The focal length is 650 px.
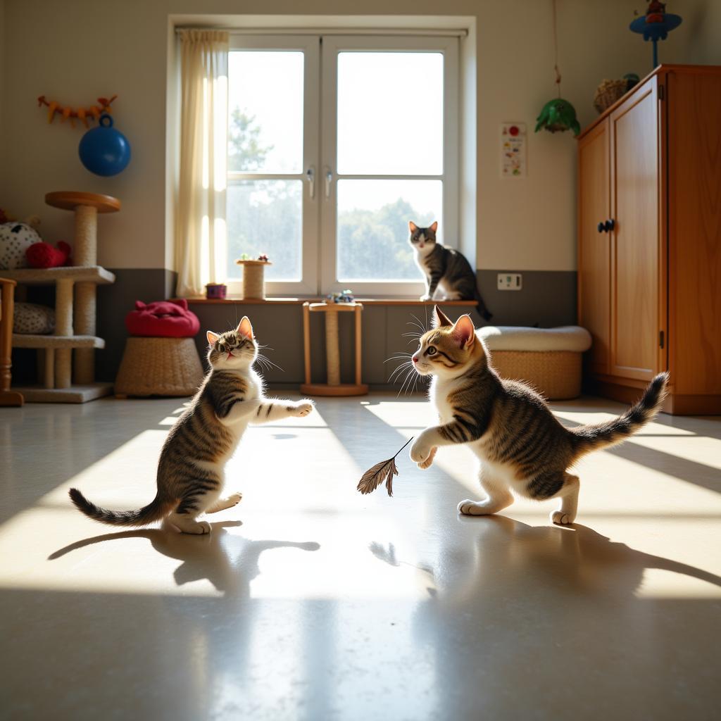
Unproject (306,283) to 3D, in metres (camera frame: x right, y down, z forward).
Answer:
(-0.42, -0.60, 5.07)

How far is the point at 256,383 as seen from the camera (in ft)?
5.04

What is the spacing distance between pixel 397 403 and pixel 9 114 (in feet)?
11.6

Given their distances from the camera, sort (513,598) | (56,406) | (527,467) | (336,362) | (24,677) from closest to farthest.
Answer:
(24,677)
(513,598)
(527,467)
(56,406)
(336,362)

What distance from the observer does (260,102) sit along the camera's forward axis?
506 cm

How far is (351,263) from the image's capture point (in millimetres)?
5109

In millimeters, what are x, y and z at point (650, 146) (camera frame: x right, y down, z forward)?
(1554, -1150, 3479)

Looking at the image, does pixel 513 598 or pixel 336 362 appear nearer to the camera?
pixel 513 598

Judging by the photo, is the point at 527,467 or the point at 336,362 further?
the point at 336,362

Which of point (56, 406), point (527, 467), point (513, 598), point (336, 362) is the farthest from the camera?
point (336, 362)

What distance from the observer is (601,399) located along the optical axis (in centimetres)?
430

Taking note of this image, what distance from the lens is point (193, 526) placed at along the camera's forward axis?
1.37m

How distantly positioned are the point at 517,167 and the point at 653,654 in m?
4.36

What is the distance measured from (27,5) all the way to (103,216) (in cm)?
161

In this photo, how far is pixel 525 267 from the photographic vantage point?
4.77 meters

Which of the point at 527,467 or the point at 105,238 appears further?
the point at 105,238

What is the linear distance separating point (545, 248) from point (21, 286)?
12.3ft

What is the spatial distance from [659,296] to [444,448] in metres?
1.72

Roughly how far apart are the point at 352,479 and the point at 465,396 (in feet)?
1.95

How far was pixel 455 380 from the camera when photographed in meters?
1.47

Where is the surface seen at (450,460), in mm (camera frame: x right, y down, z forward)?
(303, 336, 2189)

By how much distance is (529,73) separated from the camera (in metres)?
4.73

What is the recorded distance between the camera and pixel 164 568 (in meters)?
1.16
